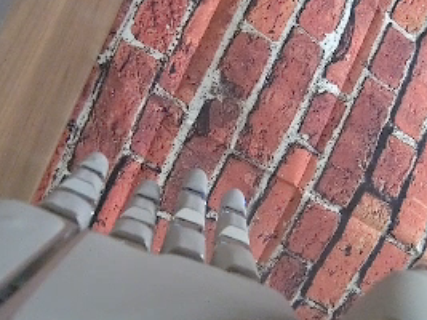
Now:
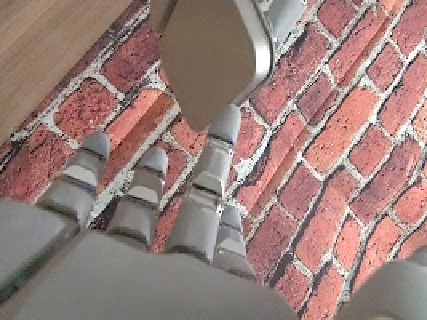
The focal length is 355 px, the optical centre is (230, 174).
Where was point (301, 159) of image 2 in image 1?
[389, 20]
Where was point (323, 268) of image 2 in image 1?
[426, 133]
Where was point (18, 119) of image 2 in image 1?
[100, 39]
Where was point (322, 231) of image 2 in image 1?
[420, 95]
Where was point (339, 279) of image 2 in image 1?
out of view
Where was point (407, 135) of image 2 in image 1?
out of view
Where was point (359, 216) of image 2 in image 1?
out of view
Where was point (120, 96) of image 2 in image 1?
out of view
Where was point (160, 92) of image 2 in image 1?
out of view
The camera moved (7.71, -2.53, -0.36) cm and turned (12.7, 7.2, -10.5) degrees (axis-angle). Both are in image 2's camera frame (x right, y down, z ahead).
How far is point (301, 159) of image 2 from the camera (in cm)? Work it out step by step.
In image 1: (389, 20)
Lens distortion: small, but non-square pixels can throw off triangulation
Depth ≈ 62.7 cm
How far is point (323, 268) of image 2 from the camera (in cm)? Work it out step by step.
In image 1: (426, 133)
Lens distortion: small, but non-square pixels can throw off triangulation
Depth ≈ 60.9 cm
